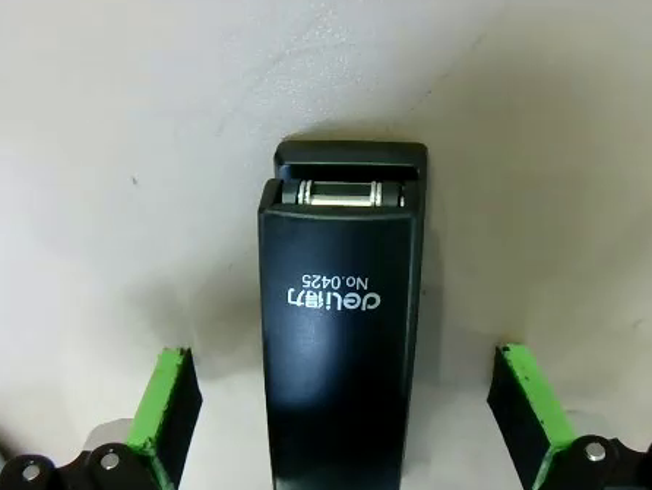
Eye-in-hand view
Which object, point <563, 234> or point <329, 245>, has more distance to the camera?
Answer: Point <563, 234>.
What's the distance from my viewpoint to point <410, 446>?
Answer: About 16.1 centimeters.
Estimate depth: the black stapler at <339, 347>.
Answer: About 9.6 centimeters.
